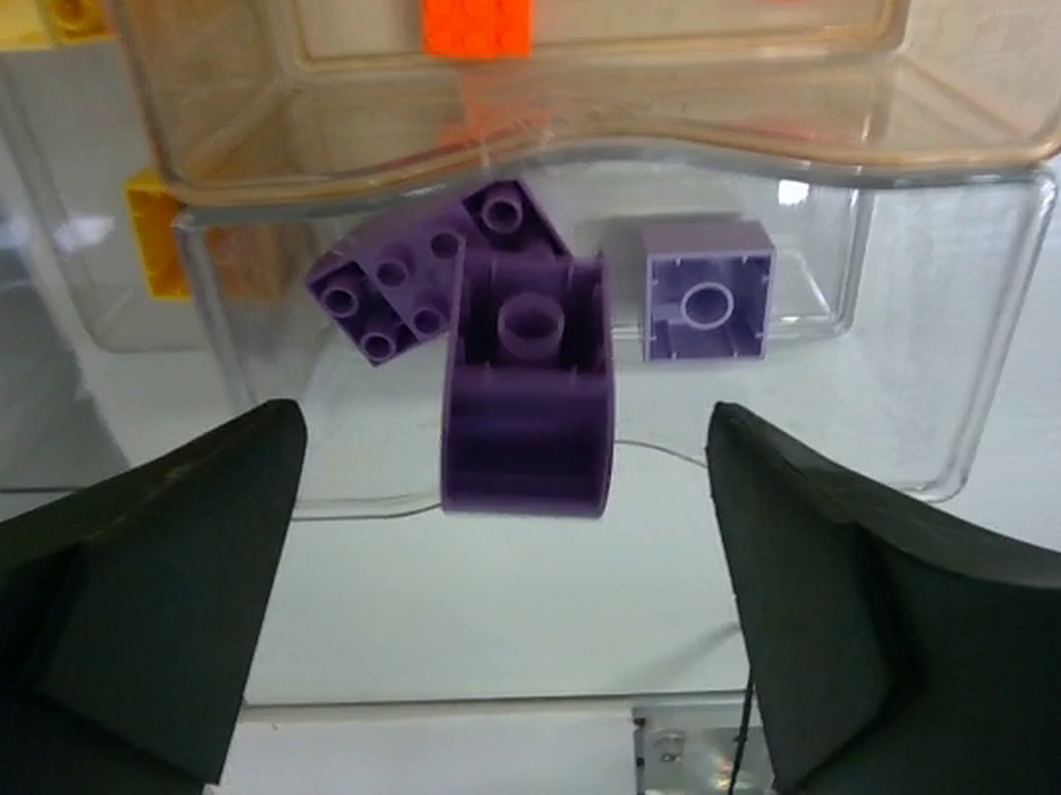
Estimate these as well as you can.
Is the breadth of the purple lego @ (529, 405) smaller than 1 cm?
1. Yes
2. No
Answer: 2
Longest side of the purple lego @ (529, 405) — how long?
1. 5.6 cm
2. 4.0 cm
3. 2.8 cm
Answer: 1
Tell me the distance from the viewpoint to the purple lego @ (529, 405).
1. 15.3 cm
2. 27.7 cm
Answer: 1
